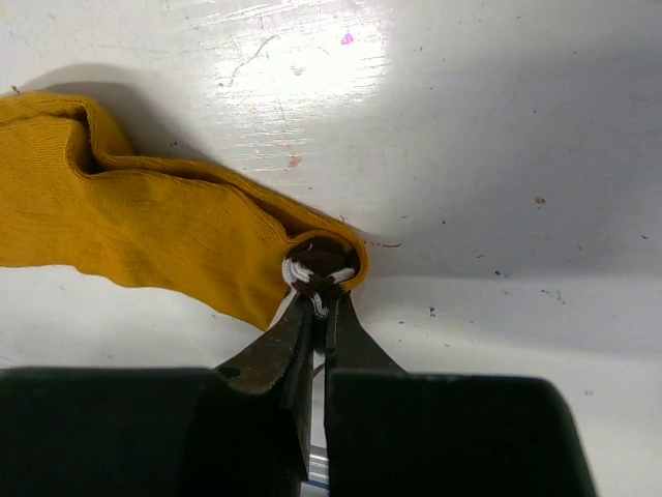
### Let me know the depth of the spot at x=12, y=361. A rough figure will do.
That's 0.41 m.

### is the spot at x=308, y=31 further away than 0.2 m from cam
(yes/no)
no

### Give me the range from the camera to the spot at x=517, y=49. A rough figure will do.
I'd say 0.09 m.

